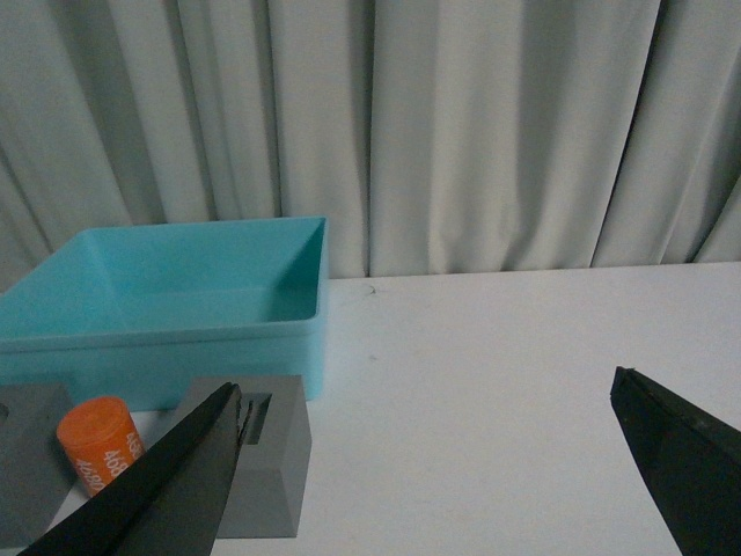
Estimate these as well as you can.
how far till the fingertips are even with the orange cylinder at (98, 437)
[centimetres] 15.0 cm.
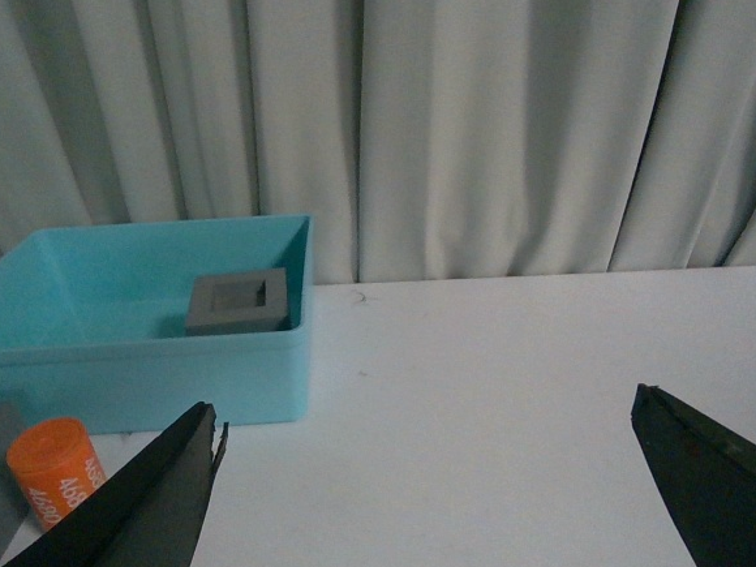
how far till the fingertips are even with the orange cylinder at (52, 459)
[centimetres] 15.2 cm.
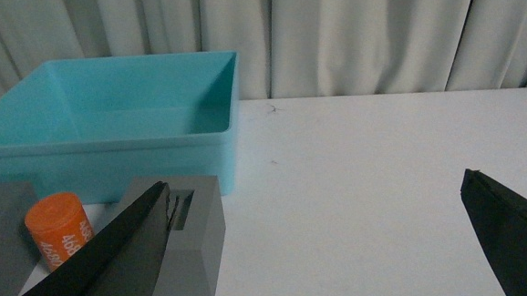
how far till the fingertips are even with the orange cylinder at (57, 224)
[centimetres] 15.0 cm.
